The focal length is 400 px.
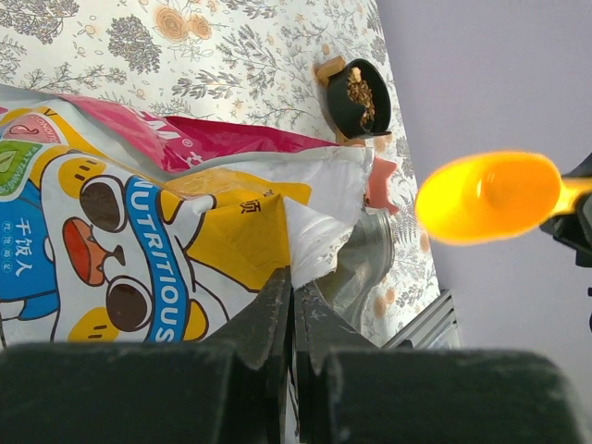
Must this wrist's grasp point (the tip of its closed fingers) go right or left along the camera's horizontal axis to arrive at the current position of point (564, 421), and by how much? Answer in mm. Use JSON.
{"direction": "right", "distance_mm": 22}

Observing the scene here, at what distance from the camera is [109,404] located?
1.21 inches

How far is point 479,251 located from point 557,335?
216mm

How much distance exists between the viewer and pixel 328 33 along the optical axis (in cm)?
68.0

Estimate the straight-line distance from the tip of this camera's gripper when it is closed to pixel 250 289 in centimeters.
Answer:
2.0

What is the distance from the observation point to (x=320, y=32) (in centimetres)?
66.4

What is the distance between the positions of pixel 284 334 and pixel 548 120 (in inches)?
30.72

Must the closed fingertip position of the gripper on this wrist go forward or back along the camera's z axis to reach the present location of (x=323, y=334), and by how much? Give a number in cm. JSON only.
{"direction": "back", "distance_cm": 6.5}

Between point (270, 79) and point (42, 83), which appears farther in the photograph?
point (270, 79)

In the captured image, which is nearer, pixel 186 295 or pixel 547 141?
pixel 186 295

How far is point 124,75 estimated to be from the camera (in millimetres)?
415

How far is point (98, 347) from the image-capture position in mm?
34

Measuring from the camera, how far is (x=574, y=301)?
740mm

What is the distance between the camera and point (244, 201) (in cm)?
16.2

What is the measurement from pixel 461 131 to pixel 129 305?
0.771 metres

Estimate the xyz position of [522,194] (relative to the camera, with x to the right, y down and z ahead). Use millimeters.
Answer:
(153, -18, 267)

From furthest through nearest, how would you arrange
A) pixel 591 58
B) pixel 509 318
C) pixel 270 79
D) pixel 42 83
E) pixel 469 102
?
pixel 509 318 → pixel 469 102 → pixel 591 58 → pixel 270 79 → pixel 42 83

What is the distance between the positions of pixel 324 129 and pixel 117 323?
520 mm

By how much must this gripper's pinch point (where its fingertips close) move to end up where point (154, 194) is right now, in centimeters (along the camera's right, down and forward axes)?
(-5.8, -3.2, 2.0)

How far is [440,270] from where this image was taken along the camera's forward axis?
0.878 meters

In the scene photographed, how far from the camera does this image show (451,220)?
0.250 m

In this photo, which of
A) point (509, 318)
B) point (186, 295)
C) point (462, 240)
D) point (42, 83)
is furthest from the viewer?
point (509, 318)

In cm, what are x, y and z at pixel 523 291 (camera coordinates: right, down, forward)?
(45.8, 14.1, 79.5)

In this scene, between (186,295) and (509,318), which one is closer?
(186,295)

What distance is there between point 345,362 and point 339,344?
0.049 m

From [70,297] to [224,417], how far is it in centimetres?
17.8

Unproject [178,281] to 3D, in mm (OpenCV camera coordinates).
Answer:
(-49, 25, 165)
